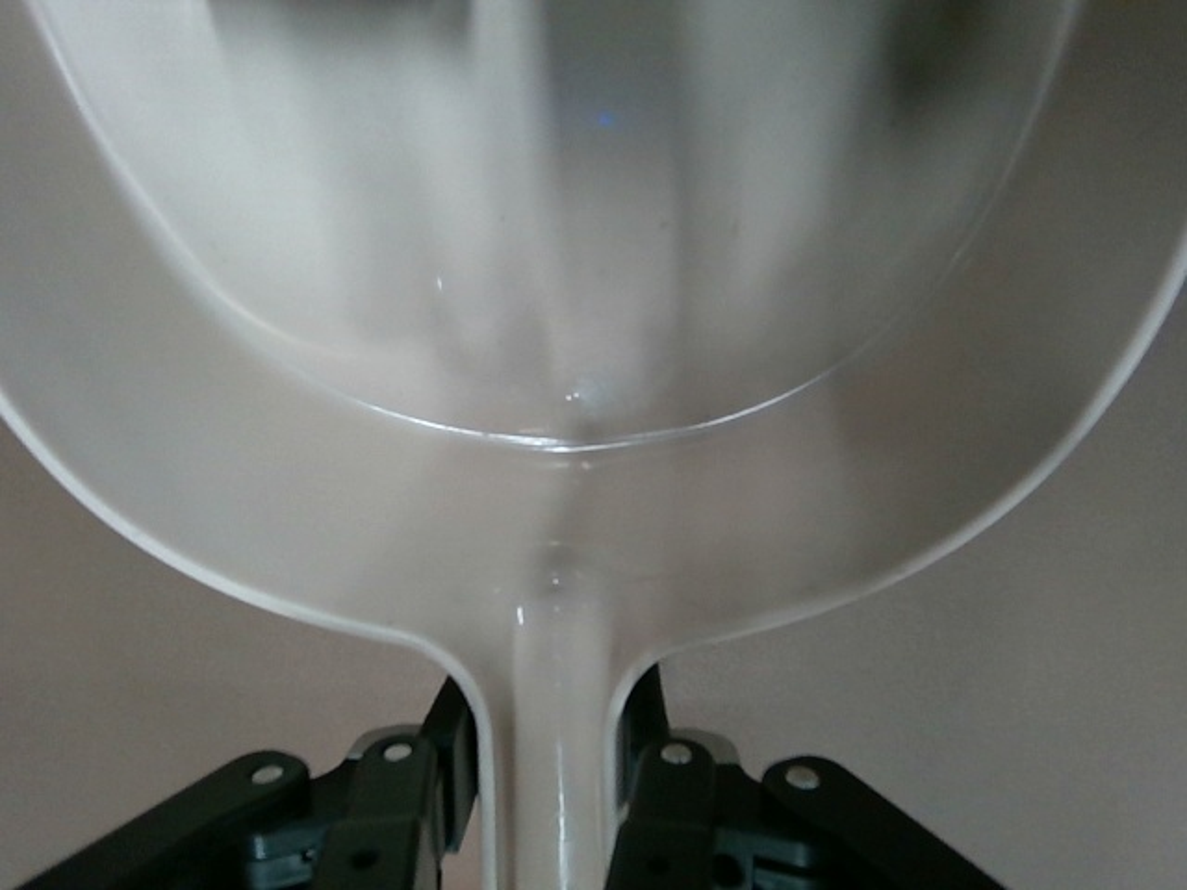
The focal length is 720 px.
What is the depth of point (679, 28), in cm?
13.9
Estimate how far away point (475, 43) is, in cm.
14.1
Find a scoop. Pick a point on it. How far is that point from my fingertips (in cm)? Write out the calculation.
Where the fingertips would meet: at (554, 724), depth ≈ 16.4 cm
Scoop: at (549, 347), depth ≈ 16.9 cm
Ahead = object depth - fingertip depth = 16.9 - 16.4 = 0.5 cm
Right of the fingertips ≈ -0.1 cm
Down from the fingertips ≈ -8.7 cm
Straight-line distance = sqrt(ahead^2 + right^2 + down^2) = sqrt(0.5^2 + (-0.1)^2 + (-8.7)^2) = 8.7 cm
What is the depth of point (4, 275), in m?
0.119
